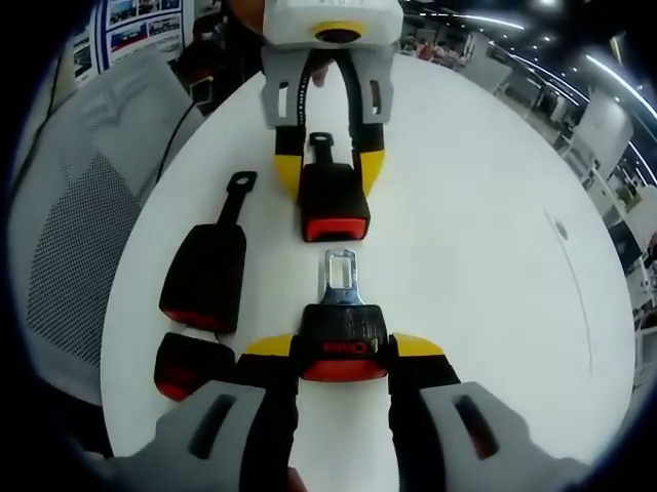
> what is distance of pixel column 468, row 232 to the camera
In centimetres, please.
approx. 19.3 cm
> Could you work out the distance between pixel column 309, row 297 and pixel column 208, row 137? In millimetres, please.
approx. 270 mm
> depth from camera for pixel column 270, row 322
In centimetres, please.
approx. 13.9 cm
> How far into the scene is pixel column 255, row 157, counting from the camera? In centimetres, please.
approx. 22.4 cm
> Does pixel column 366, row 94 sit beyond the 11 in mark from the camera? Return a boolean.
false
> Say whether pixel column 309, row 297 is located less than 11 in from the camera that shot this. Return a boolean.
true
